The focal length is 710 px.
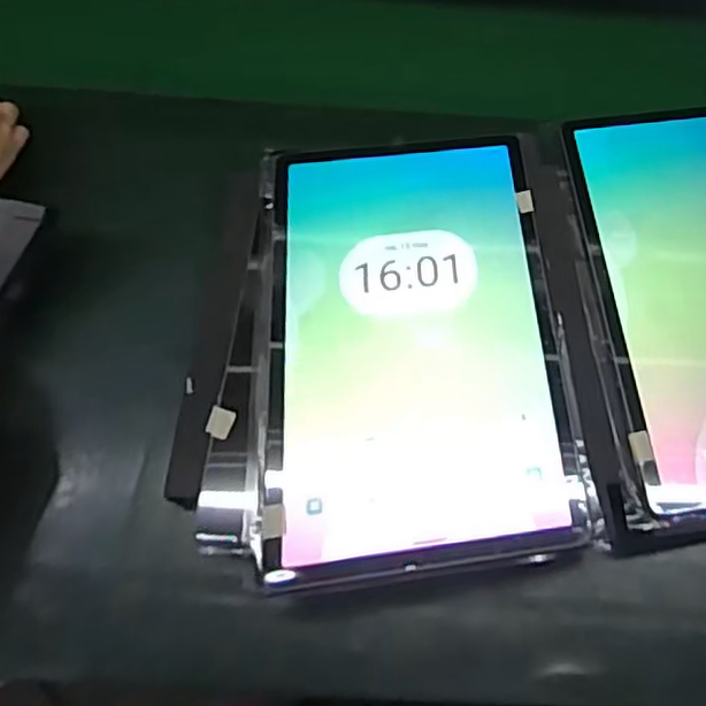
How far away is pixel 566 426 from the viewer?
1.328 feet

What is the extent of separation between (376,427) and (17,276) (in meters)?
0.258

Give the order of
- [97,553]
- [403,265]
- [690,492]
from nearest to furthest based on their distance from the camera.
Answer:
[690,492] < [403,265] < [97,553]

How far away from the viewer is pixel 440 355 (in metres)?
0.428

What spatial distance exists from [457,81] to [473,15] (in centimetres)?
6.6

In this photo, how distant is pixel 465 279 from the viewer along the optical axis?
1.429 feet

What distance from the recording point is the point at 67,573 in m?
0.496

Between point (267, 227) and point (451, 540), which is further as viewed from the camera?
point (267, 227)

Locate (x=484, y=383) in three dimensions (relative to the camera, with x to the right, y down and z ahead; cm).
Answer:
(7.8, 1.4, 42.0)

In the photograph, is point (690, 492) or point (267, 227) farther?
point (267, 227)

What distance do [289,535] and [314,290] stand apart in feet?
0.430

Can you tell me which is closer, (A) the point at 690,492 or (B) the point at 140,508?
(A) the point at 690,492

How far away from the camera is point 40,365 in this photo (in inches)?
20.49

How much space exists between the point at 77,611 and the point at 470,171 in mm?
338

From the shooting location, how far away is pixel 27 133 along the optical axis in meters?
0.578

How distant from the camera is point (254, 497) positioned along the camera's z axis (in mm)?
423

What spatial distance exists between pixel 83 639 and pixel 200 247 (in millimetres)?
229

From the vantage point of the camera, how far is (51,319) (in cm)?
51.9

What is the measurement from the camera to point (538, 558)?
400 mm

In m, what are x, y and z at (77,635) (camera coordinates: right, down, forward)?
(-0.140, 0.140, 0.480)

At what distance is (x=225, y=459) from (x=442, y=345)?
13.7 centimetres

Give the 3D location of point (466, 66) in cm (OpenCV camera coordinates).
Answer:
(10.2, -26.2, 60.4)

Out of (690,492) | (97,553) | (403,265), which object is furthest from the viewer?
(97,553)
